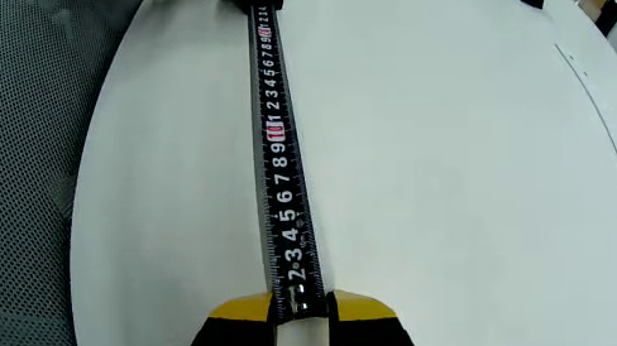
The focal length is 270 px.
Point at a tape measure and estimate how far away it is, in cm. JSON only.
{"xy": [288, 248], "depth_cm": 12.6}
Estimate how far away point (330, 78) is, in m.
0.18
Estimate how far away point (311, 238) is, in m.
0.13
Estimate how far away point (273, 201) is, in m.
0.14
